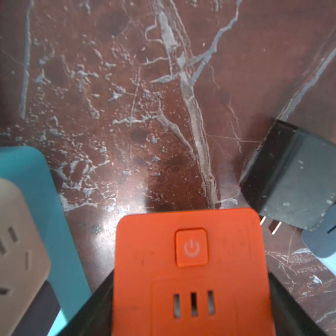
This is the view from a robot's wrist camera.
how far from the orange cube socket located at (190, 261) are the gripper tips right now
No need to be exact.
1 inch in a straight line.
